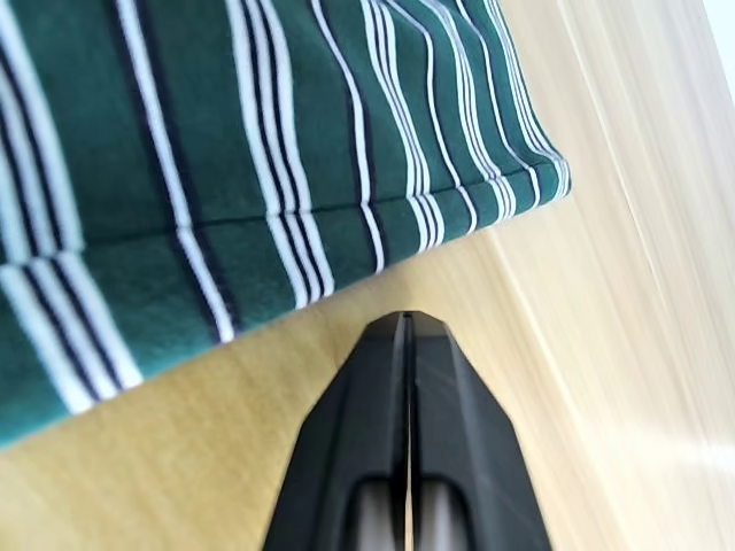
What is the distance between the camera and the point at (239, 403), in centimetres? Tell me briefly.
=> Seen from the camera, the point at (239, 403) lies at a depth of 8.4cm.
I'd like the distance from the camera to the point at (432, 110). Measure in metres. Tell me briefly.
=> The point at (432, 110) sits 0.115m from the camera.
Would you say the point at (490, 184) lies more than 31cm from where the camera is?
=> No
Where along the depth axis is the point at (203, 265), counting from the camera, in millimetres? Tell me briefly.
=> The range from the camera to the point at (203, 265) is 71mm.
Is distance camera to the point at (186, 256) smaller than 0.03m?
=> No
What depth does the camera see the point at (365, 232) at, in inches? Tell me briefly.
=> The estimated depth of the point at (365, 232) from the camera is 3.5in.
